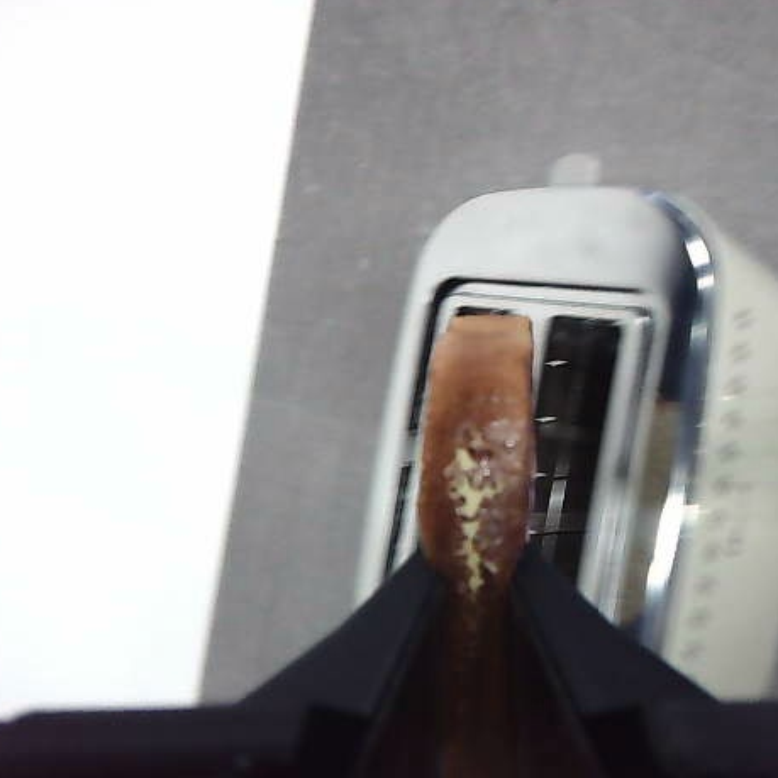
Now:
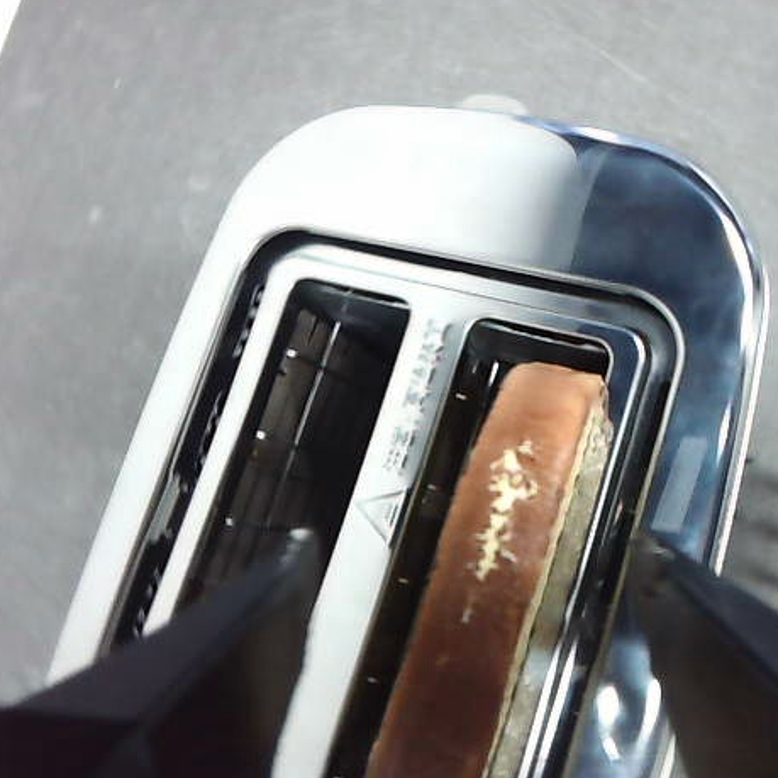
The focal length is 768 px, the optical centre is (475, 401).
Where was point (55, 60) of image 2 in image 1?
[323, 156]
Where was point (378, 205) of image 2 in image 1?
[495, 256]
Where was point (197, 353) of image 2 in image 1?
[411, 359]
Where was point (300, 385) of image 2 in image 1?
hidden
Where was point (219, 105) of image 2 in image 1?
[431, 168]
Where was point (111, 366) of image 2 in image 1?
[386, 369]
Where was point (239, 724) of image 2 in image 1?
on the gripper
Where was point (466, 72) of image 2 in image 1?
[600, 102]
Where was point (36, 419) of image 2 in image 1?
[346, 411]
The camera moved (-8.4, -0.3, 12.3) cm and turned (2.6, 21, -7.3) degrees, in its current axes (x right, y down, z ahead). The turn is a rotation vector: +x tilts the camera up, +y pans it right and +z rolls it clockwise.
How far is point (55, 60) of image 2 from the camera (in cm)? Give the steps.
Same point in image 1: (323, 156)
Lens distortion: small
Without the rotation = (323, 156) rotated by (-2.6, -21, 7.3) degrees = (35, 122)
Disparity in y = 122 - 60 = 62 px
Pixels from centre = 122 - 401 = -279 px
Depth = (focal length * move down - pixels from centre * move ahead) / disparity = (768 * (-0.3) - (-279) * 12.3) / 62 = (-230.4 - (-3431.7)) / 62 = 3201.3 / 62 = 51.6 cm
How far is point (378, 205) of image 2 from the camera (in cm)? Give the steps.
Same point in image 1: (495, 256)
Lens distortion: small
Without the rotation = (495, 256) rotated by (-2.6, -21, 7.3) degrees = (222, 270)
Disparity in x = 222 - 378 = -156 px
Pixels from centre = 222 - 475 = -253 px
Depth = (focal length * move right - pixels from centre * move ahead) / disparity = (768 * (-8.4) - (-253) * 12.3) / (-156) = (-6451.2 - (-3111.9)) / (-156) = -3339.3 / (-156) = 21.4 cm
